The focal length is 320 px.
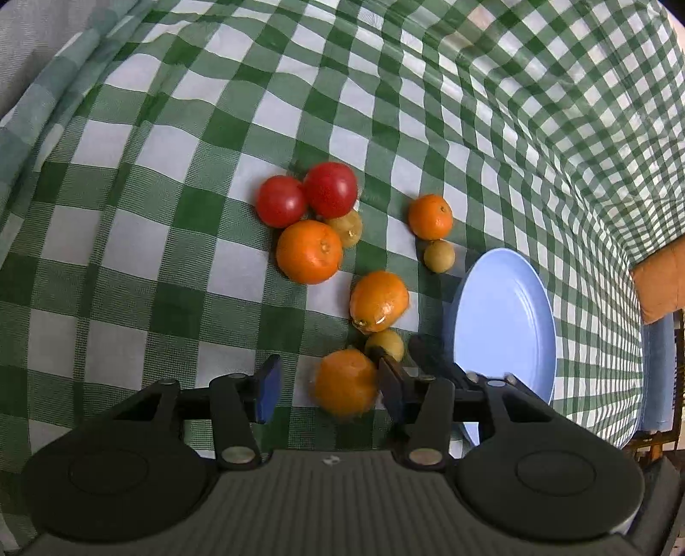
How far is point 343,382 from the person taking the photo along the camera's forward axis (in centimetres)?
16.7

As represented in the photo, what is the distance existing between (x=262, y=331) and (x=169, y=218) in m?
0.08

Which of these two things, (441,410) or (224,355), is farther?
(224,355)

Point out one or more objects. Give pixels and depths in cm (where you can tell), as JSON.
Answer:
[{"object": "small yellow-green fruit", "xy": [385, 344], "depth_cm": 19.6}, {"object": "orange cushion", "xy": [662, 279]}, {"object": "light blue plate", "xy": [504, 324], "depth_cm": 29.4}]

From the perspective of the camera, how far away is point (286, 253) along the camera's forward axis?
0.17 metres

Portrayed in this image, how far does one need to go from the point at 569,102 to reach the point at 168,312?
2.069 ft

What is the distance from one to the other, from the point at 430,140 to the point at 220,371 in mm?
277

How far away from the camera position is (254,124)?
0.19 m

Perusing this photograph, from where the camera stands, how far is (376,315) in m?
0.19

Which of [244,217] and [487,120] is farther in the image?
[487,120]

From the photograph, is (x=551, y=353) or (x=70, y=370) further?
(x=551, y=353)

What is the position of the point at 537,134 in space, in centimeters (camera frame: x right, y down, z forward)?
(37.1, -27.6, 44.5)

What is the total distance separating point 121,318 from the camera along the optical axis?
13.7 centimetres

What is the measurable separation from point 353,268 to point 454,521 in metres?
0.19

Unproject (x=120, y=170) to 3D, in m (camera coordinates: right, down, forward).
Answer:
(-0.122, -0.066, 0.143)

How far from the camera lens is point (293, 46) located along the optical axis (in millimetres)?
224

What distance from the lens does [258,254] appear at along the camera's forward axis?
18.7 centimetres

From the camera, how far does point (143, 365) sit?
140 mm
